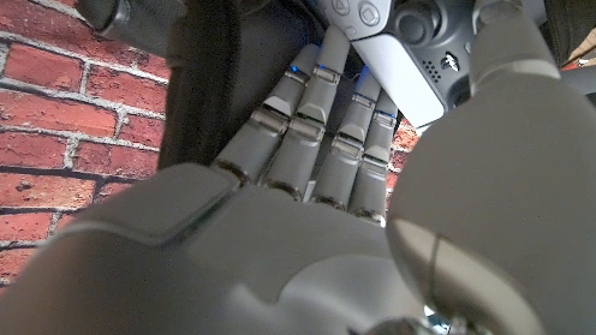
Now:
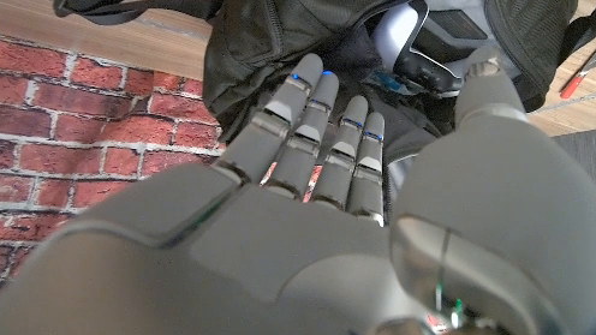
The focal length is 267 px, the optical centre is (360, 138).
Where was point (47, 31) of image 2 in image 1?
out of view
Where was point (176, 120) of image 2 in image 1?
out of view
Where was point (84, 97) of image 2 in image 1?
out of view
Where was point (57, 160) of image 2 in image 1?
out of view
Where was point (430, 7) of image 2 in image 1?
out of view
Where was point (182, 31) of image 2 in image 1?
out of view
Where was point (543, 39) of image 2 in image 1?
out of view
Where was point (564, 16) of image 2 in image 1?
out of view
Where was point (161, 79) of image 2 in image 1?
out of view
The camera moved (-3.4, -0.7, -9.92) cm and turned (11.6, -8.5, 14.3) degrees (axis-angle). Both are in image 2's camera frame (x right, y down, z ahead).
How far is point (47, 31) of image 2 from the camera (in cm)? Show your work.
Same point in image 1: out of view, so can't triangulate
Depth by eye: about 55.2 cm
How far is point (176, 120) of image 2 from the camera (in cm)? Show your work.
Same point in image 1: out of view, so can't triangulate
Depth by eye: about 66.3 cm
